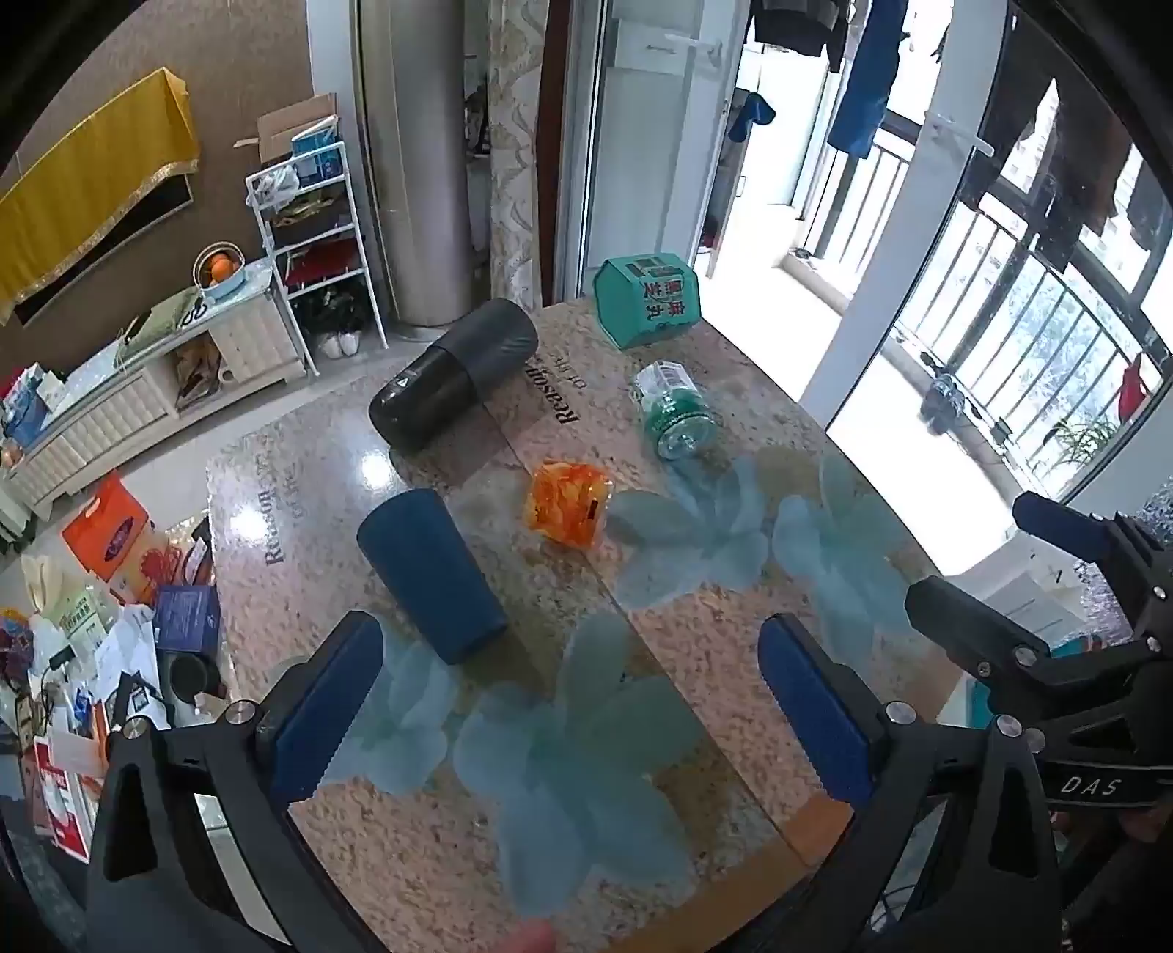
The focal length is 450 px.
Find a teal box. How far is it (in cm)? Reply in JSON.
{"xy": [646, 298], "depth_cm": 43.6}
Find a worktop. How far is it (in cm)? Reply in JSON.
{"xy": [719, 660], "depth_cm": 32.1}
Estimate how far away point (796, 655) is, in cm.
8.8
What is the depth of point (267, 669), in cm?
28.3
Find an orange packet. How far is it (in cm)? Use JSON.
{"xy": [568, 503], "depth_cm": 32.0}
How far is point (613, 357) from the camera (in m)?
0.498
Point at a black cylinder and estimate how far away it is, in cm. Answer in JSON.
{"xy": [455, 382], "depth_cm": 38.2}
